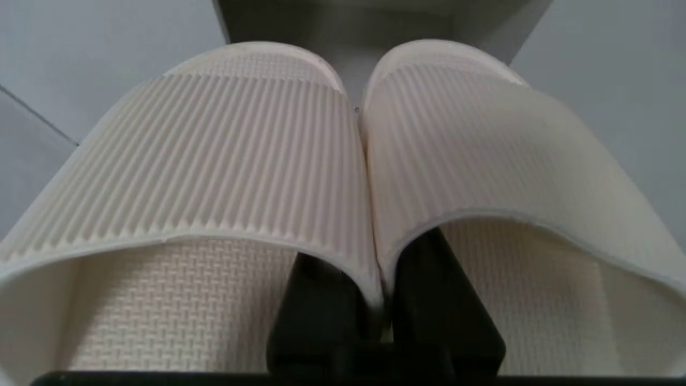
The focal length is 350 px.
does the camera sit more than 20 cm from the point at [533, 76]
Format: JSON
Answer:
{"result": true}
